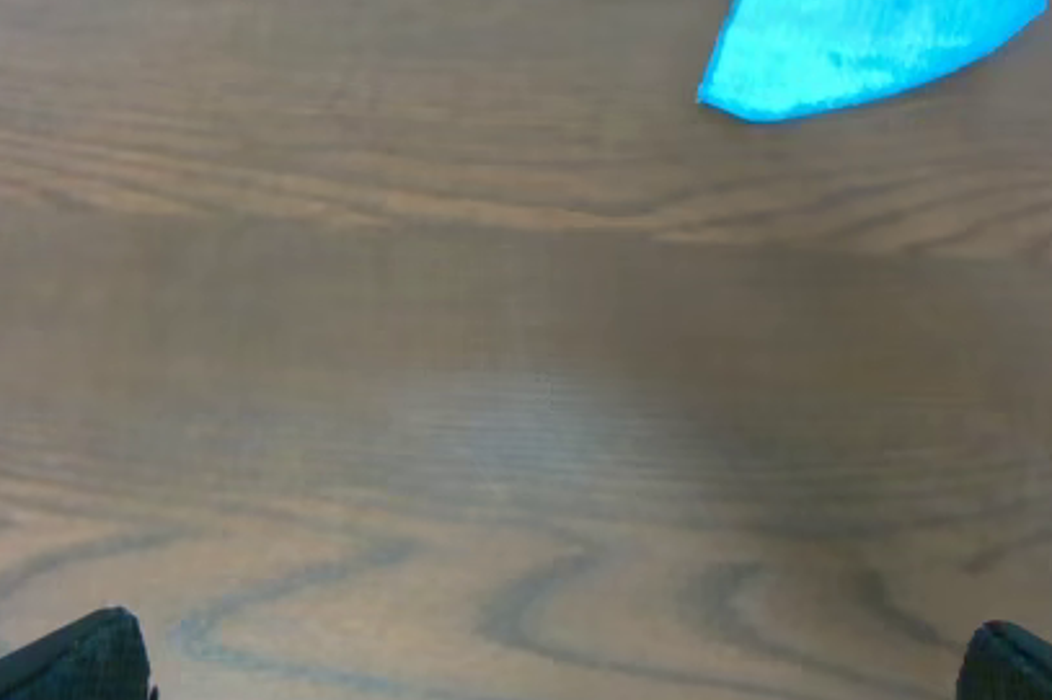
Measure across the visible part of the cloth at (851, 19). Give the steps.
Actual span ≈ 18.2 cm
Edge pixels: (730, 19), (1032, 19)
Apparent span = 1032 − 730 = 302 px
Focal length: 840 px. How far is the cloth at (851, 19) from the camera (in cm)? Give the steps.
Distance = focal length × actual span ÷ apparent span = 840 × 18.2 ÷ 302 = 50.6 cm
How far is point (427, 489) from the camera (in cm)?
40.2
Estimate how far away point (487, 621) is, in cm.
37.8
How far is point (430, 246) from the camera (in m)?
0.46
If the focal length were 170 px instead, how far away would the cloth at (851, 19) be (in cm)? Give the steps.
Distance = focal length × actual span ÷ apparent span = 170 × 18.2 ÷ 302 = 10.2 cm
